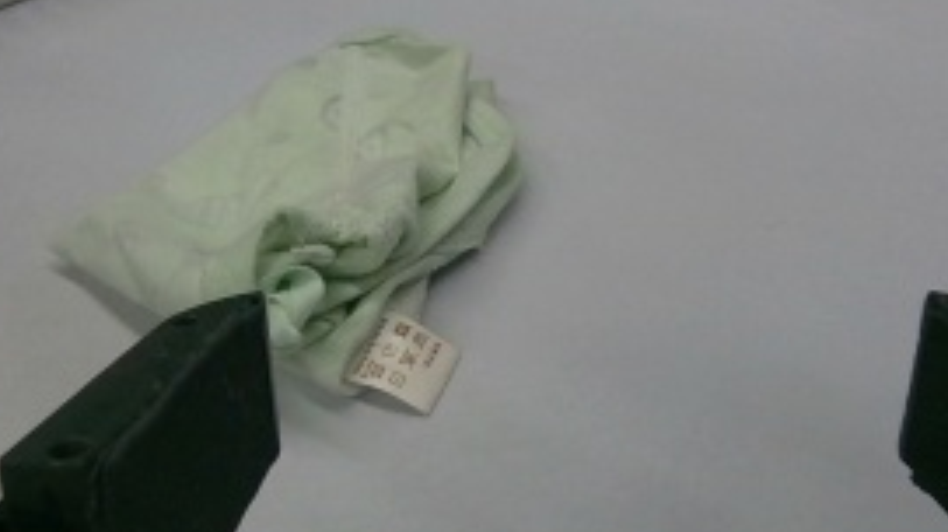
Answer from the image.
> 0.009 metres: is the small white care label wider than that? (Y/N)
Y.
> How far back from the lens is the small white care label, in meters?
0.183 metres.
